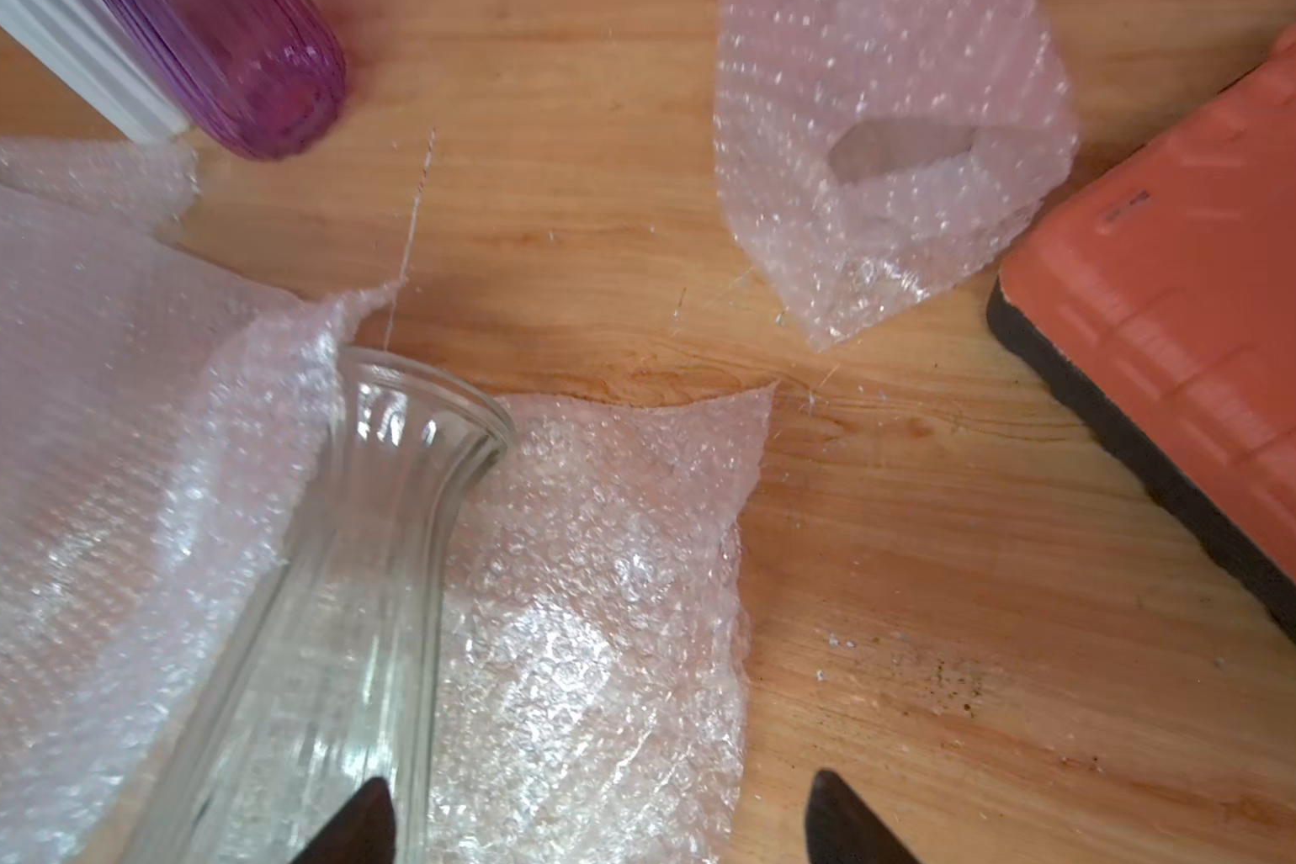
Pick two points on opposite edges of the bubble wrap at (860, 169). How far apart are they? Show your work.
Physical size ~ 13.0 cm
Edge pixels: (717, 169), (1069, 169)
Size in the image = 1069 - 717 = 352 px
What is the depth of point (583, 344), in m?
0.300
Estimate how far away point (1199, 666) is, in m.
0.207
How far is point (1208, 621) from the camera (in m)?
0.211
